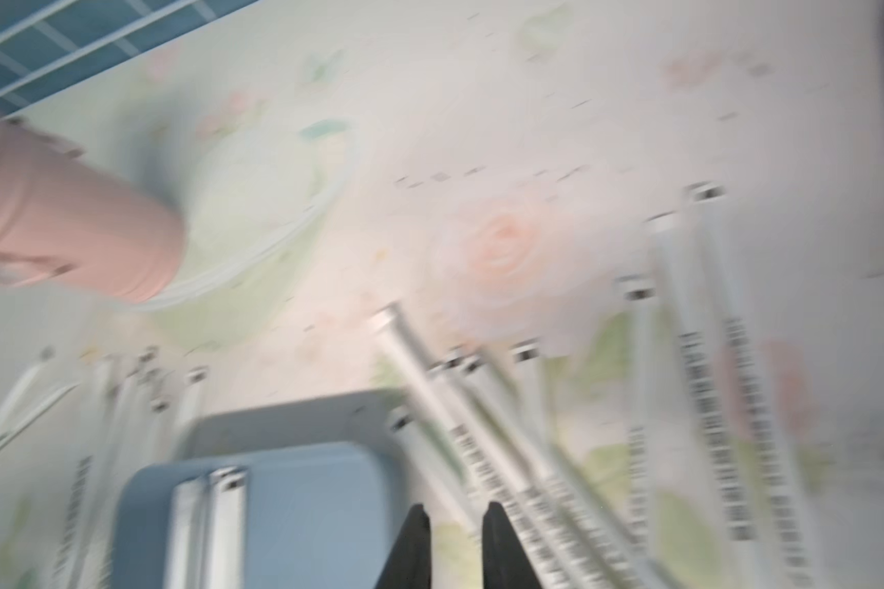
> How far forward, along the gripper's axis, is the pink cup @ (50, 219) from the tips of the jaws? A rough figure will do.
About 17 centimeters.
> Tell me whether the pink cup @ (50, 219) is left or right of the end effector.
Confirmed: left.
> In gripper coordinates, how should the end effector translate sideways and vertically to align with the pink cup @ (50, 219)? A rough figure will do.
Go 27 centimeters to the left and 4 centimeters up.
